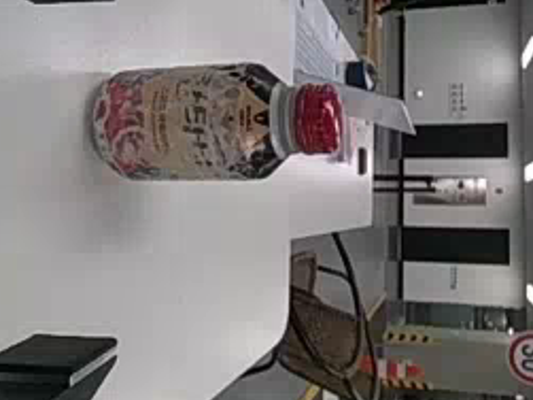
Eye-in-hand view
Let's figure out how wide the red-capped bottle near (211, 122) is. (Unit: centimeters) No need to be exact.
6
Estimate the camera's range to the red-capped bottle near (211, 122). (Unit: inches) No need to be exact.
9
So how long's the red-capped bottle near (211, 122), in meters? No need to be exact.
0.13
